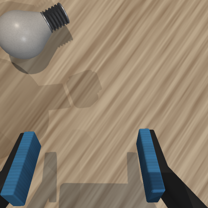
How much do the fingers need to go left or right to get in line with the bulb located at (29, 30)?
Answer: left 4.1 centimetres
